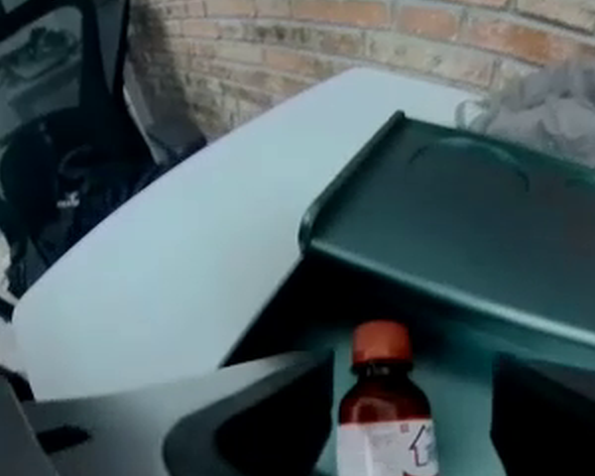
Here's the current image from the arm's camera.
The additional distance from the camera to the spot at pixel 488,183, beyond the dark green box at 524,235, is 2.8 cm.
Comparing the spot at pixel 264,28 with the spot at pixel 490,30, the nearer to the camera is the spot at pixel 490,30.
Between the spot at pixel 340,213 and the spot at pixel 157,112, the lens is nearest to the spot at pixel 340,213.
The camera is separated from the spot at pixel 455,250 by 13.5 cm.
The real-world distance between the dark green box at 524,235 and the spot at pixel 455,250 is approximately 4.3 cm.
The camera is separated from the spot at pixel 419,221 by 15.1 cm.
